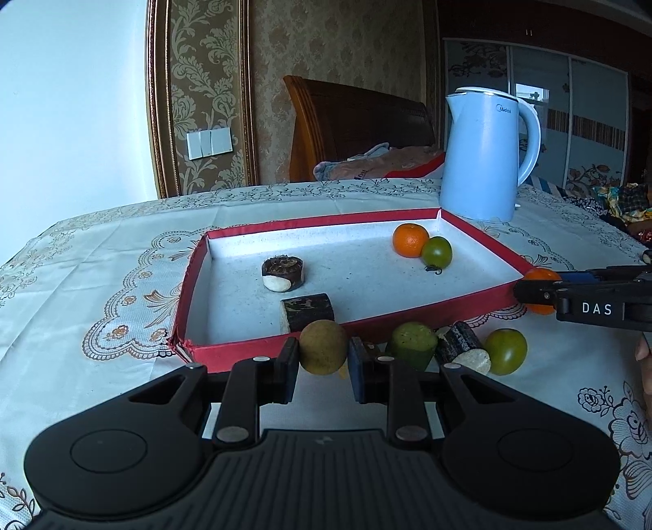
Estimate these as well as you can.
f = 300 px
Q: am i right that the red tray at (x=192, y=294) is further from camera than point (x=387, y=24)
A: no
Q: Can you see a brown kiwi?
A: yes
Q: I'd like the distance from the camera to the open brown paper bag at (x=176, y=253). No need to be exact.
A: This image doesn't seem to have an open brown paper bag in it.
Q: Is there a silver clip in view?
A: no
